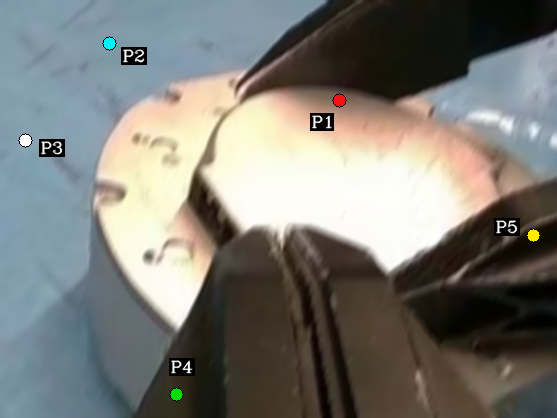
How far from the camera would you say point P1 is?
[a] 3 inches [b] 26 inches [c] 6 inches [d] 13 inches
c

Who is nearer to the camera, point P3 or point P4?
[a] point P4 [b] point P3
a

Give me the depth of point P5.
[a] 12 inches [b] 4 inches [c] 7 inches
b

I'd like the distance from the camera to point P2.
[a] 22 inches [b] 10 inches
b

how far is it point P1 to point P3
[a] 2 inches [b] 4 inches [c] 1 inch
b

